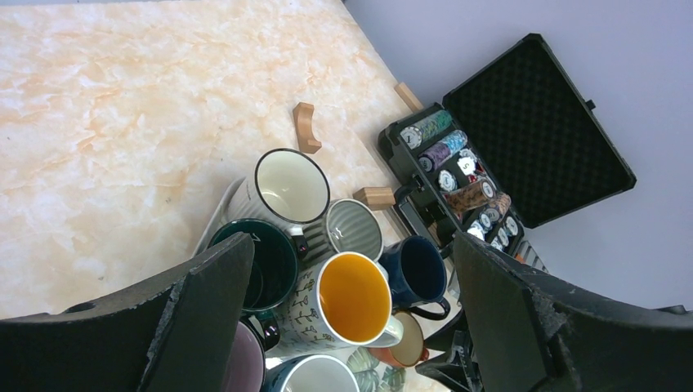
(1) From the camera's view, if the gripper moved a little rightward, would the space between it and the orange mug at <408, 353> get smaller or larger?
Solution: smaller
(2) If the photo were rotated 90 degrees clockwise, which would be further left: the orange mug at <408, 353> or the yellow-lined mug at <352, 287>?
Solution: the orange mug
